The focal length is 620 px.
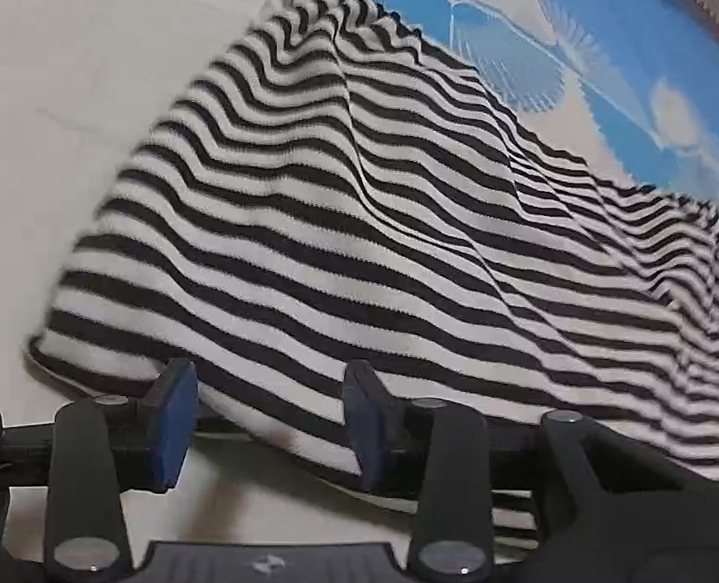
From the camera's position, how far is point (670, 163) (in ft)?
2.065

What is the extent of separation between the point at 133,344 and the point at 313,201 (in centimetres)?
9.1

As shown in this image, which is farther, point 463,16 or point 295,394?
point 463,16

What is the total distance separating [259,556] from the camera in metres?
0.063

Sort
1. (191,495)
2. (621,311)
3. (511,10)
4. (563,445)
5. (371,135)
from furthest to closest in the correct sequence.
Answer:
(511,10) > (621,311) > (371,135) > (191,495) > (563,445)

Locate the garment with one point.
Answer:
(372, 216)

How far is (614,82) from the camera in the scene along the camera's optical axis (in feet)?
2.147

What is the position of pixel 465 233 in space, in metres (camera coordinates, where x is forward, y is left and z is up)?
(0.296, -0.051, 0.027)

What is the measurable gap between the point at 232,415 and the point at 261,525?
5.1 cm

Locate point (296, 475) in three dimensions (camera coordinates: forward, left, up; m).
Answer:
(0.234, 0.023, -0.072)

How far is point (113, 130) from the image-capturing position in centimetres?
25.9

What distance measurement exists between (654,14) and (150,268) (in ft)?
3.555

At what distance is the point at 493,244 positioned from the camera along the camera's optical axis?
304 mm

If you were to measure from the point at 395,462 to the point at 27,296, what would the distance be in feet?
0.559

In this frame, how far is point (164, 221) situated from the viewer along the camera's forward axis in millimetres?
219

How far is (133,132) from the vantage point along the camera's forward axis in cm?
26.5

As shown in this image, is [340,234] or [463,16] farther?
[463,16]

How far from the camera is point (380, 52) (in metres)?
0.319
